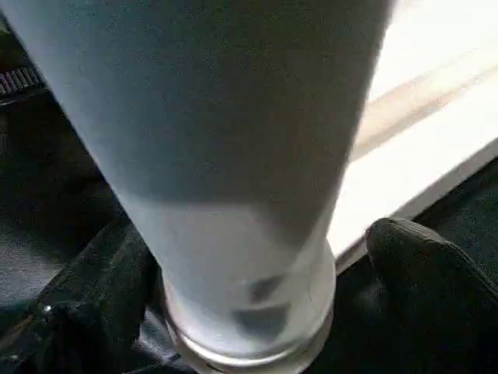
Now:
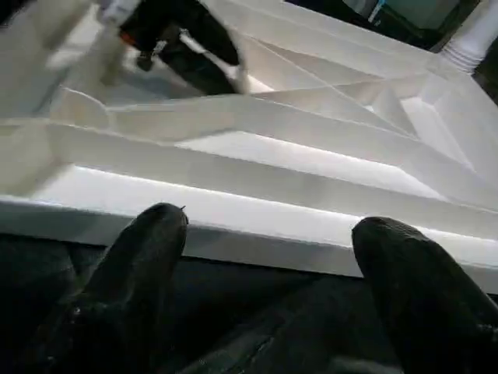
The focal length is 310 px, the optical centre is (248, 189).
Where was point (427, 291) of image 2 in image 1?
on the gripper
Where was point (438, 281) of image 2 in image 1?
on the gripper
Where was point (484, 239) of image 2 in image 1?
out of view
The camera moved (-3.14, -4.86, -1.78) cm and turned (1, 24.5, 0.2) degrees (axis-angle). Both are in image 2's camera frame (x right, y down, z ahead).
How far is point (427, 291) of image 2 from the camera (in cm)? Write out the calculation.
In image 1: it moves with the camera, so can't triangulate
Estimated depth ≈ 6.6 cm
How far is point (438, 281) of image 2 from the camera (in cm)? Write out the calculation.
In image 1: it moves with the camera, so can't triangulate
Estimated depth ≈ 6.5 cm
